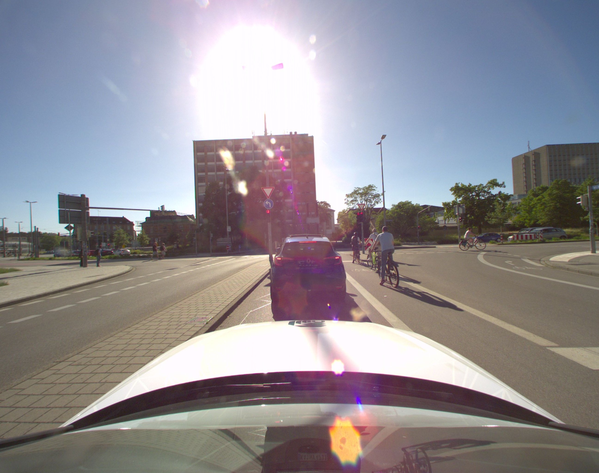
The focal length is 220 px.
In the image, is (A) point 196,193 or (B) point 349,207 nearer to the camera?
(B) point 349,207

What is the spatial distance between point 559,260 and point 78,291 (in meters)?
20.2

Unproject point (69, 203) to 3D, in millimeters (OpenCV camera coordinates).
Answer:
(-19589, -2607, 18767)

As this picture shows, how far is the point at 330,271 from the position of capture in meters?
4.99

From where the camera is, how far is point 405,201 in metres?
46.9

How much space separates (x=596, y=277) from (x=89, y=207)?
102 ft

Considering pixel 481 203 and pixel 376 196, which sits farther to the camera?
pixel 376 196

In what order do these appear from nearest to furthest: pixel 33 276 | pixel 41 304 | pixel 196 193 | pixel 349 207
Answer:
1. pixel 41 304
2. pixel 33 276
3. pixel 349 207
4. pixel 196 193

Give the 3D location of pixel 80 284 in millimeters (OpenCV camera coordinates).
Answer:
(-8991, 1977, 9017)

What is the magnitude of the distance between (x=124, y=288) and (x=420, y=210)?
143ft

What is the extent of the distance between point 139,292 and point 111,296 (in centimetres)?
69

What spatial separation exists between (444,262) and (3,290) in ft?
64.9

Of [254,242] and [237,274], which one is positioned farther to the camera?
[254,242]

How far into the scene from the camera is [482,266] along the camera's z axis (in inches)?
402

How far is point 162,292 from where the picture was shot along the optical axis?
22.4ft

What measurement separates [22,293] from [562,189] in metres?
74.0

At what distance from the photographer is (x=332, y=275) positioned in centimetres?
500

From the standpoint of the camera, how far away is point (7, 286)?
33.6 ft

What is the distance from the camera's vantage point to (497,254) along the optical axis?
44.7ft

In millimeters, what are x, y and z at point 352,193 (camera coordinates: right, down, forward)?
(14442, -12344, 67000)

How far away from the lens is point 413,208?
41204 mm

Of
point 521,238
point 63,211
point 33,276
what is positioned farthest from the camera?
point 521,238

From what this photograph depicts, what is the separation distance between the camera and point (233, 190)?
53.2 m
